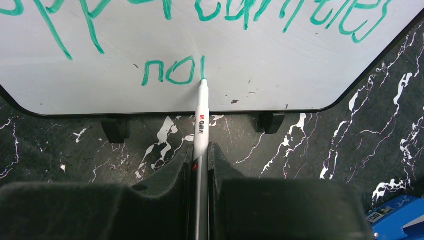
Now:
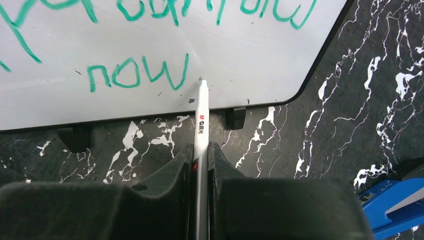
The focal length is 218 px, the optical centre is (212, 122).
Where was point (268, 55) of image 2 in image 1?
[321, 66]
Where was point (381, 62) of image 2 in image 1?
[412, 79]
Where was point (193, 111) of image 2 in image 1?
[233, 112]
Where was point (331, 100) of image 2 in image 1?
[360, 112]
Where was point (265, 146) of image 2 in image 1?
[293, 152]
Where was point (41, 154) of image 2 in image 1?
[77, 141]
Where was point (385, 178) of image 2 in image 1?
[402, 193]
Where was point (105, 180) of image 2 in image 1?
[137, 172]
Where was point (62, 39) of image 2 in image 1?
[131, 32]
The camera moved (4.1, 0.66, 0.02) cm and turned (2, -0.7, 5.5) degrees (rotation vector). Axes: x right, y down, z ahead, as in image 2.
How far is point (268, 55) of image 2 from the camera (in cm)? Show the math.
Same point in image 1: (321, 66)
Lens distortion: small
Corrected for the turn = (321, 66) rotated by (-2, 0.7, -5.5) degrees = (318, 63)
Disparity in x = 318 - 268 = 50 px
Pixels from centre = 318 - 212 = 106 px
Depth = (focal length × move right - pixels from centre × move ahead) / disparity = (218 × 4.1 - 106 × 0.02) / 50 = (893.8 - 2.12) / 50 = 891.68 / 50 = 17.8 cm
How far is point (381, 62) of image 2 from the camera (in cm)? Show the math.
Same point in image 1: (412, 79)
Lens distortion: small
Corrected for the turn = (412, 79) rotated by (-2, 0.7, -5.5) degrees = (411, 67)
Disparity in x = 411 - 381 = 30 px
Pixels from centre = 411 - 212 = 199 px
Depth = (focal length × move right - pixels from centre × move ahead) / disparity = (218 × 4.1 - 199 × 0.02) / 30 = (893.8 - 3.98) / 30 = 889.82 / 30 = 29.7 cm
